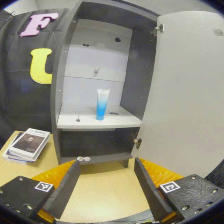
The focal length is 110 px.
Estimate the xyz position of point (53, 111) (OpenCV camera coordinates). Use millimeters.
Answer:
(-188, 0, 319)

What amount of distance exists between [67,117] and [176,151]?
1.450ft

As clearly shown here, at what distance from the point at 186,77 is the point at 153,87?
0.550ft

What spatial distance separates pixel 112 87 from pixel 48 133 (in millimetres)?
549

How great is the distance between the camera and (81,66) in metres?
0.57

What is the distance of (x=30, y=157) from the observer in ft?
1.31

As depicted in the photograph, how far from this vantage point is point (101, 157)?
49.7 cm

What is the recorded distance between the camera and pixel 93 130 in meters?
0.73

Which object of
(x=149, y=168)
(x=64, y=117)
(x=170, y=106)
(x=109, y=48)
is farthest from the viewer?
(x=109, y=48)

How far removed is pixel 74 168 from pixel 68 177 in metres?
0.02

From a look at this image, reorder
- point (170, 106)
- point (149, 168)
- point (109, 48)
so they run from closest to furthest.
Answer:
point (149, 168)
point (170, 106)
point (109, 48)

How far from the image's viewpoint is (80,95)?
63.6 centimetres

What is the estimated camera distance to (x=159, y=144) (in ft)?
1.28

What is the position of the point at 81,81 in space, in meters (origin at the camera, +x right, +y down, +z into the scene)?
(-0.178, -0.201, 0.607)

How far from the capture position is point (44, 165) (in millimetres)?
477

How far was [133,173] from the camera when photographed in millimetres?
558

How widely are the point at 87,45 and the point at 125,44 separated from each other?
0.862 ft

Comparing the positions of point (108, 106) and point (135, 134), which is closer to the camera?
point (135, 134)

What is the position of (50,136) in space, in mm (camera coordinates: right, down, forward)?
(-495, 229, 778)

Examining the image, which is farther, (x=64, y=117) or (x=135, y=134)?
(x=135, y=134)

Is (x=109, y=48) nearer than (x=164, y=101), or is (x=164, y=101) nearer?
(x=164, y=101)

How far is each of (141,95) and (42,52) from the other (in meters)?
0.80

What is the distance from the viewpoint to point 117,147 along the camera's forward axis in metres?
0.60
